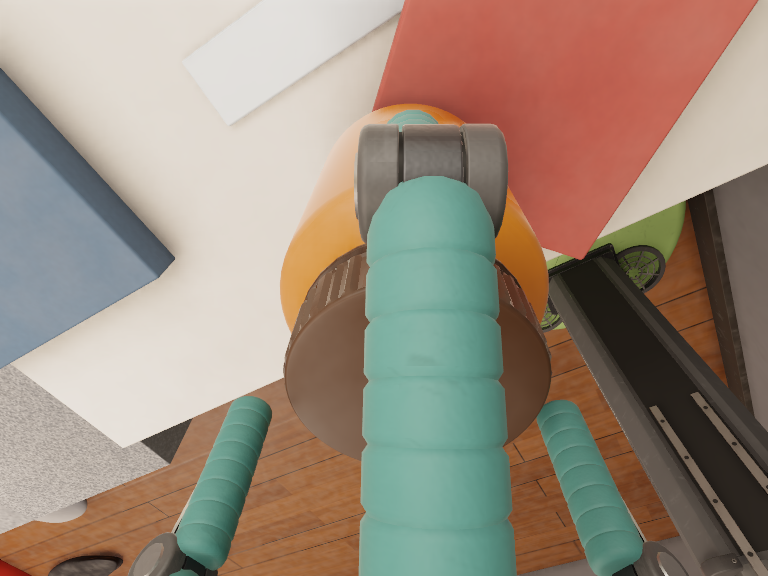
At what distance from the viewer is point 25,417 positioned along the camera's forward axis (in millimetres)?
799

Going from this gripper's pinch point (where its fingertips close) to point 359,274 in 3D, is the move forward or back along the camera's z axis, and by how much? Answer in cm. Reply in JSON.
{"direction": "back", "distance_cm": 2.4}

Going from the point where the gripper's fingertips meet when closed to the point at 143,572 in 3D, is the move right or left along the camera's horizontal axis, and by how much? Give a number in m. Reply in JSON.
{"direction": "left", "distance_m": 0.061}

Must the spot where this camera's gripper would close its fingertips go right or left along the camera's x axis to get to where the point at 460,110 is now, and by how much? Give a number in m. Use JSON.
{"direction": "right", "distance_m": 0.030}

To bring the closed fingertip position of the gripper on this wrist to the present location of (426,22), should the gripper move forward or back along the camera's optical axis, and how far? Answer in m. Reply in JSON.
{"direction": "forward", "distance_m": 0.060}

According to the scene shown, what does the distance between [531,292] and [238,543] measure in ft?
7.994

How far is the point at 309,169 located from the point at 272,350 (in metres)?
0.153

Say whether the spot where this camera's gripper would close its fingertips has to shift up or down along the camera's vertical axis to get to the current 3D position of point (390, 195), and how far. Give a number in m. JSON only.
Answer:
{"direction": "up", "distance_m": 0.025}

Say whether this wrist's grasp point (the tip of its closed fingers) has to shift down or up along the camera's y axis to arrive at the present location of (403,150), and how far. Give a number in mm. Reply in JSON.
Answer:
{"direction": "up", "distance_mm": 30}

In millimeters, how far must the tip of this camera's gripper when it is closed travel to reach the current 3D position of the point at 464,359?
92

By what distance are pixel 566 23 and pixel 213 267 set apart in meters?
0.255

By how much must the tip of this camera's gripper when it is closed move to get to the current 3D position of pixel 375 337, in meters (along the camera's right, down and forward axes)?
(-0.007, -0.011, -0.088)

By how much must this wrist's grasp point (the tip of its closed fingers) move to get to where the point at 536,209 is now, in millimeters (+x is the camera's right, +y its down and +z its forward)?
(76, -58, 107)

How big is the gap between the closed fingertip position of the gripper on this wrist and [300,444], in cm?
172.2

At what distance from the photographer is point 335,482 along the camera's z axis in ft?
6.024

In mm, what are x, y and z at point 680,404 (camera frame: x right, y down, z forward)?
(426, 167, 629)

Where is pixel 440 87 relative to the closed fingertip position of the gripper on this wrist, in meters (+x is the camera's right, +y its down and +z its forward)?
(0.020, -0.109, 0.074)

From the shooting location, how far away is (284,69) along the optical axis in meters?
0.241

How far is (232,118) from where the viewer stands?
0.255 m

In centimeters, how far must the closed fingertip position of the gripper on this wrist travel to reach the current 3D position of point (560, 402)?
5.4
